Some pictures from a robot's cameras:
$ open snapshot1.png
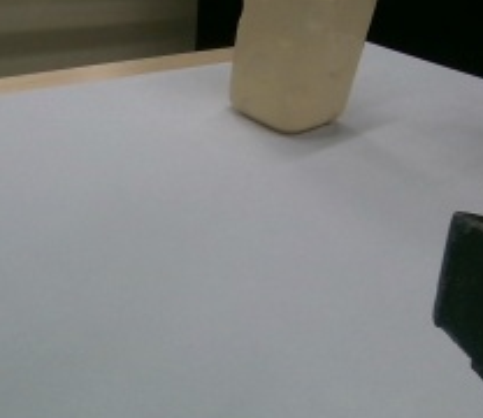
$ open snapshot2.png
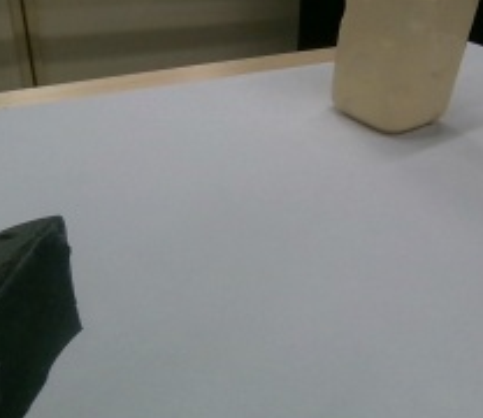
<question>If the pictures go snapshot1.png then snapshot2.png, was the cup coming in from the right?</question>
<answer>no</answer>
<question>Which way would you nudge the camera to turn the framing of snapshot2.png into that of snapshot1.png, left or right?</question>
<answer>right</answer>
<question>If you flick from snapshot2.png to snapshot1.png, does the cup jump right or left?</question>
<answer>left</answer>
